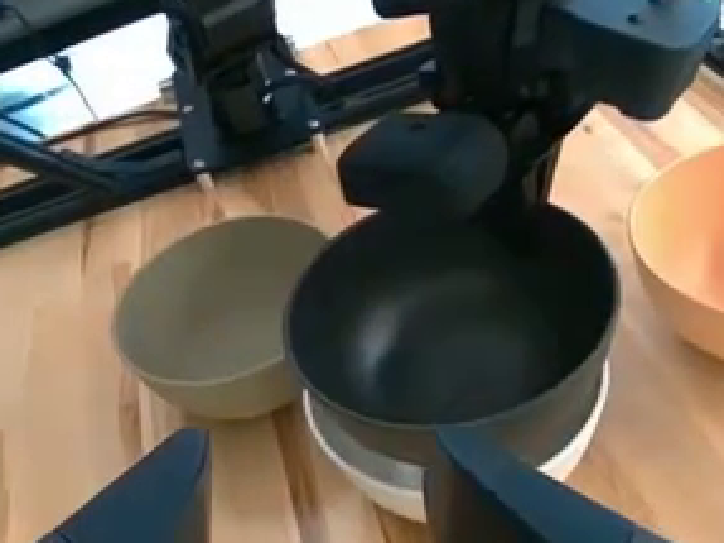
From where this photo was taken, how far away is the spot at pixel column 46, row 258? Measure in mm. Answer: The camera is 706 millimeters from the spot at pixel column 46, row 258.
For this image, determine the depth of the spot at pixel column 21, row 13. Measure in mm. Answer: The spot at pixel column 21, row 13 sits about 1012 millimeters away.
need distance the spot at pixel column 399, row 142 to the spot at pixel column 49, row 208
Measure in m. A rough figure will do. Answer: Straight line: 0.50 meters.
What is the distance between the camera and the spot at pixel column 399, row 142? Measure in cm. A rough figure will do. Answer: Maybe 34 centimeters.
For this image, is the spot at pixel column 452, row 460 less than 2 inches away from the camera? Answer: No
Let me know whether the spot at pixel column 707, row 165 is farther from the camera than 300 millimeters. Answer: Yes
